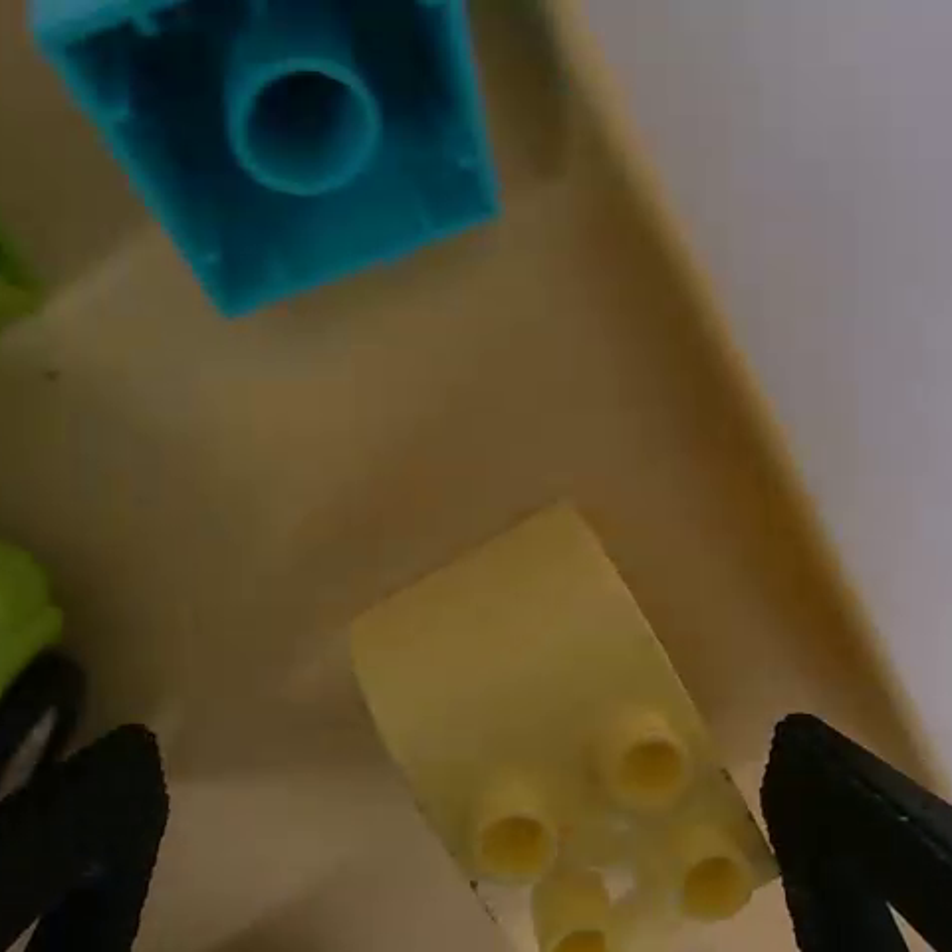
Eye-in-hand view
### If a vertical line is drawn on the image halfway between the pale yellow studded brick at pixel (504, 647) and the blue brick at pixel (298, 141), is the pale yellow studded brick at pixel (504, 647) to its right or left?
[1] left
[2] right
2

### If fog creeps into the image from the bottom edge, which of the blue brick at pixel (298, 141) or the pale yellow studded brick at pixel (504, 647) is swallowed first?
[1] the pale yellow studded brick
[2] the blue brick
1

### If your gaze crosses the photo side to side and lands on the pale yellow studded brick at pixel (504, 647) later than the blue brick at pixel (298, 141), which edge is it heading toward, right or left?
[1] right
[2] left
1

